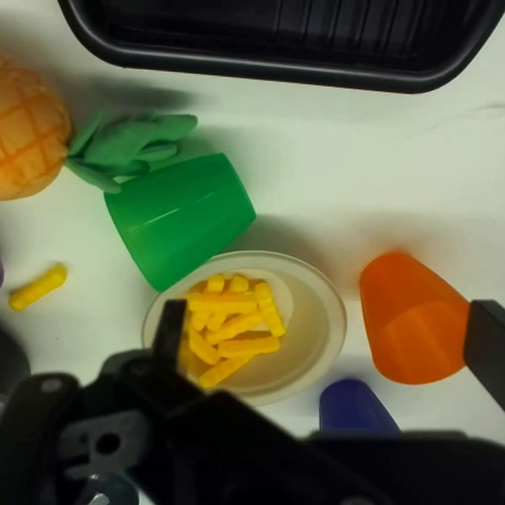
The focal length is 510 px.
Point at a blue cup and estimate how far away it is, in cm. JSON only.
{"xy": [355, 407], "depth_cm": 44.0}
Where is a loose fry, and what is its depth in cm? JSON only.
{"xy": [38, 287], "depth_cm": 39.3}
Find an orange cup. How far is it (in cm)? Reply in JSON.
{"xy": [411, 323], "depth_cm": 37.2}
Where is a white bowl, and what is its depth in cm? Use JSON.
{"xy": [312, 325], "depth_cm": 41.4}
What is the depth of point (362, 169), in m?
0.367
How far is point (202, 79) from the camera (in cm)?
32.7
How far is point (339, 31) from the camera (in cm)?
31.6
